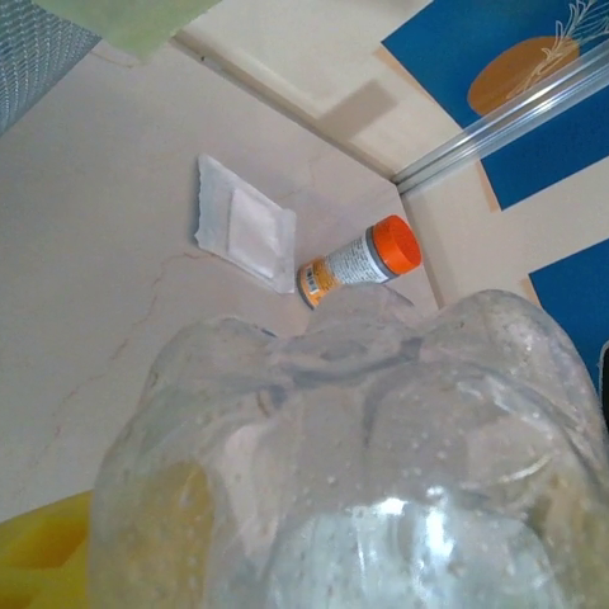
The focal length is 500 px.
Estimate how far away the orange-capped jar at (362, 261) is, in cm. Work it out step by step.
Actual span ≈ 11.7 cm
Edges: (299, 293), (414, 236)
Span in pixels = √((414 - 299)² + (293 - 236)²) = 128 px
Distance from the camera = focal length × actual span / span in pixels = 500 × 11.7 / 128 = 45.7 cm
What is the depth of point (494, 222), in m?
0.785
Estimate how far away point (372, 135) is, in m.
0.737
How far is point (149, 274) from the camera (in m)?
0.333
